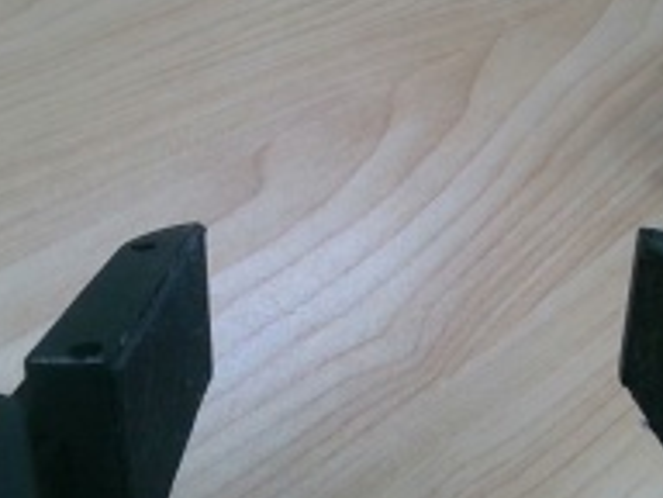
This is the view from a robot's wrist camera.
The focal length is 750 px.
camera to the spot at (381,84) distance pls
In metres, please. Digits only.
0.245
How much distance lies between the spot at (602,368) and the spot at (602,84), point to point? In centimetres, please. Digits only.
11.8
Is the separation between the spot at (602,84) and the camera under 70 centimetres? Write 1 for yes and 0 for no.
1
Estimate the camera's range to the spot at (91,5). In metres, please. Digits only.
0.240
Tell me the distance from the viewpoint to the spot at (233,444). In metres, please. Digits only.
0.168
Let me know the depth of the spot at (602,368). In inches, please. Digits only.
7.8
